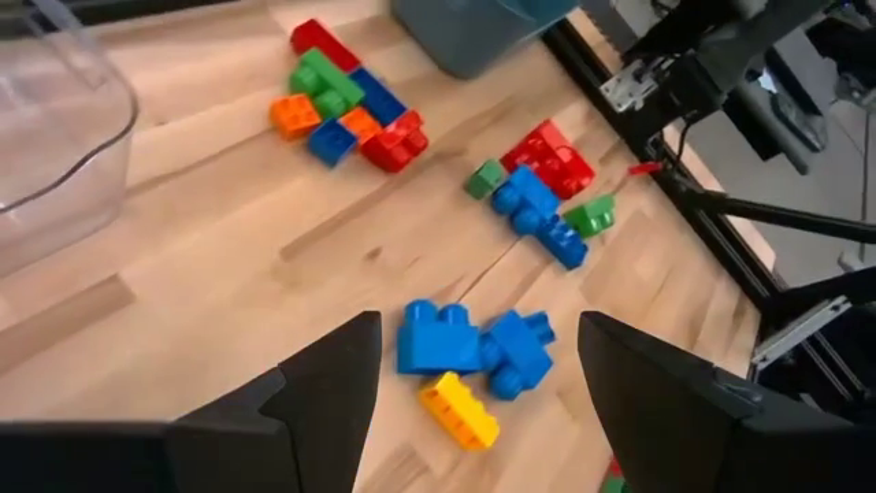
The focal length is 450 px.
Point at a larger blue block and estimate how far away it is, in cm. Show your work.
Location: (515, 358)
Edges: (518, 314), (518, 395)
Apparent size = 395 − 314 = 81 px
Actual size ≈ 7.1 cm
Distance from the camera = focal length × actual size / apparent size = 450 × 7.1 / 81 = 39.4 cm
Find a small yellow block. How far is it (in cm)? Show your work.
Location: (457, 410)
Edges: (433, 382), (491, 445)
Apparent size = √((491 − 433)² + (445 − 382)²) = 86 px
Actual size ≈ 6.7 cm
Distance from the camera = focal length × actual size / apparent size = 450 × 6.7 / 86 = 35.1 cm
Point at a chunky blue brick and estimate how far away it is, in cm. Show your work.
Location: (435, 344)
Edges: (398, 337), (478, 337)
Apparent size = 478 − 398 = 80 px
Actual size ≈ 6.8 cm
Distance from the camera = focal length × actual size / apparent size = 450 × 6.8 / 80 = 38.2 cm
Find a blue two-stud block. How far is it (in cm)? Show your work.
Location: (333, 141)
Edges: (318, 128), (345, 155)
Apparent size = √((345 − 318)² + (155 − 128)²) = 38 px
Actual size ≈ 3.4 cm
Distance from the camera = focal length × actual size / apparent size = 450 × 3.4 / 38 = 40.3 cm
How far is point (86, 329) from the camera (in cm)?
27.3
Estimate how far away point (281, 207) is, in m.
0.368
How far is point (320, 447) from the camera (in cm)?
6.9
